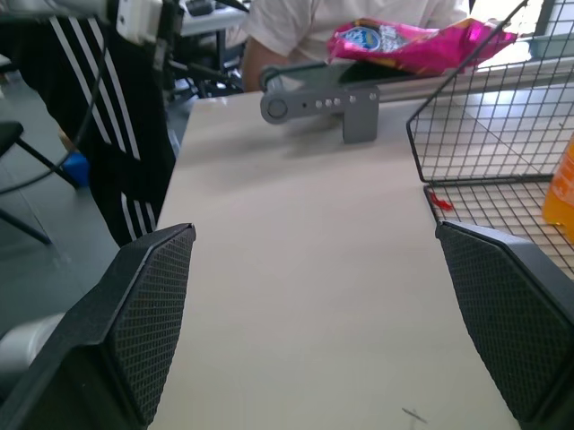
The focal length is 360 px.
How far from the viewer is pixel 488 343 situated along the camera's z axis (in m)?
0.08

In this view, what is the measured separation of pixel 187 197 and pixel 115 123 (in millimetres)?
460

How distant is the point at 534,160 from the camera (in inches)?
14.67

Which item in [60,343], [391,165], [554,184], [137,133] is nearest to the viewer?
[60,343]

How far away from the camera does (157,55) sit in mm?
362

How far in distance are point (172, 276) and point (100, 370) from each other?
2.7 centimetres

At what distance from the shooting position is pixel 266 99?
1.319 ft

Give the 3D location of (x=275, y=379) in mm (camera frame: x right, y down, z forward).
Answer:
(-5, 103, 220)

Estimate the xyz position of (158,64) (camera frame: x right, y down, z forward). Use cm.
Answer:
(-13.3, -15.8, 37.0)

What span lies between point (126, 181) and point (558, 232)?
2.641 ft

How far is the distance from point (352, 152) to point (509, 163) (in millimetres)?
168

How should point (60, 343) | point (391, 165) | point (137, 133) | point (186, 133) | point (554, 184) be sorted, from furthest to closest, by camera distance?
point (137, 133) → point (186, 133) → point (391, 165) → point (554, 184) → point (60, 343)

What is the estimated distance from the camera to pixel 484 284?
78 mm

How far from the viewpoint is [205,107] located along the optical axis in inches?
25.11

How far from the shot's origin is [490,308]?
0.08 metres

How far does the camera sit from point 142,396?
6.4 centimetres

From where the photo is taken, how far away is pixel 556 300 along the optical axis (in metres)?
0.06

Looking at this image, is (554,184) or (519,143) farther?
(519,143)

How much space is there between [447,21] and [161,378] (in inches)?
37.19

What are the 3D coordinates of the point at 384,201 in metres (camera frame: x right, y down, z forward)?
(0.098, -0.013, 0.345)

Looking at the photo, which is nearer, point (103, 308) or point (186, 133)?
point (103, 308)

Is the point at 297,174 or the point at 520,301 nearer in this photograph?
the point at 520,301

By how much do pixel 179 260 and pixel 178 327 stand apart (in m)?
0.02
